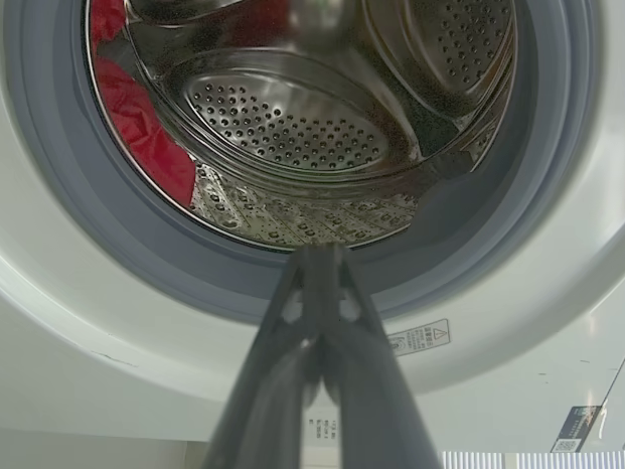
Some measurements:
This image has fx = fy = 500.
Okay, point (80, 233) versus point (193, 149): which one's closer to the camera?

Point (80, 233).

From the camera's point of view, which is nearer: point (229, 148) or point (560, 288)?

Point (560, 288).

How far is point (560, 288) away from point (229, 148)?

51.3 centimetres.

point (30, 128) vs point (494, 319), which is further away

Point (494, 319).

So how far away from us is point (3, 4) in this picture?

28.3 centimetres.

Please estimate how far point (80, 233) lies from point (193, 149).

35.4 centimetres.

